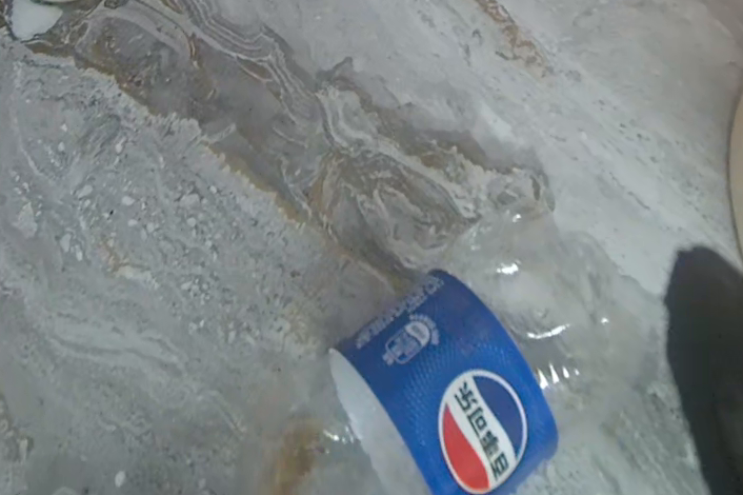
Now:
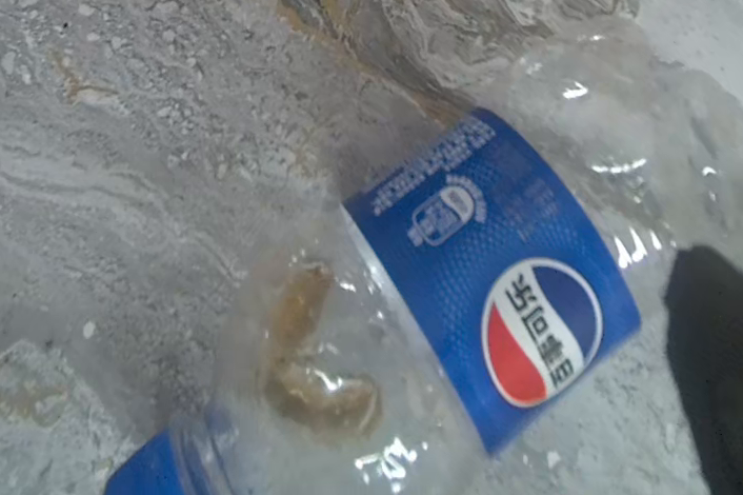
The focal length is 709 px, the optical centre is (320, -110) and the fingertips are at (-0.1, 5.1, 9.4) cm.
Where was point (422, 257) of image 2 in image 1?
[393, 373]
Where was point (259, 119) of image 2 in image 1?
[261, 292]
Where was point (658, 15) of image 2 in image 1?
[570, 210]
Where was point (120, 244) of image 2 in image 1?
[148, 401]
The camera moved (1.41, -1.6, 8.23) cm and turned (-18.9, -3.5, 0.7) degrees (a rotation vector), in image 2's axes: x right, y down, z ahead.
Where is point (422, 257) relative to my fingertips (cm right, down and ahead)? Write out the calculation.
Match in image 1: (393, 373)
Lens distortion: small
Corrected for the turn = (393, 373) rotated by (18.9, 3.5, -0.7) degrees = (428, 86)
Disparity in y = 86 − 257 = -171 px
Pixels from centre = 86 − (-110) = 196 px
Depth = (focal length × move down − pixels from centre × move ahead) ÷ disparity = (709 × (-1.6) − 196 × 8.23) ÷ (-171) = (-1134.4 − 1613.08) ÷ (-171) = -2747.48 ÷ (-171) = 16.1 cm
Right of the camera ≈ 2.3 cm
Down from the camera ≈ 7.7 cm
From the fingertips = (right, down, depth) − fingertips = (2.3, 7.7, 16.1) − (-0.1, 5.1, 9.4) = (2.4, 2.6, 6.7) cm
Between the fingers? no
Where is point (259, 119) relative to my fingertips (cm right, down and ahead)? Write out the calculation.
Match in image 1: (261, 292)
Lens distortion: small, but non-square pixels can throw off triangulation
Depth by eye ≈ 20.2 cm
Right of the camera ≈ -1.7 cm
Down from the camera ≈ 6.1 cm
From the fingertips = (right, down, depth) − fingertips = (-1.7, 6.1, 20.2) − (-0.1, 5.1, 9.4) = (-1.6, 1.0, 10.8) cm
Between the fingers? no
